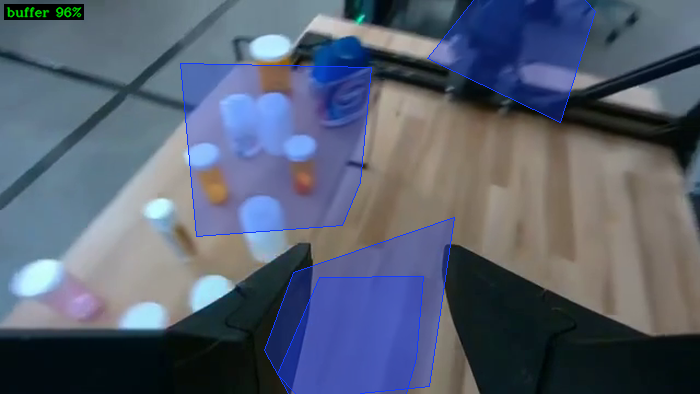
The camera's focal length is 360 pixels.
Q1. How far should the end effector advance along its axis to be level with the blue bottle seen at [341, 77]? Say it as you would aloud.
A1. Twenty-nine centimetres

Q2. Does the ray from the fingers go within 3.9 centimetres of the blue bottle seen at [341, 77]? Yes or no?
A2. No

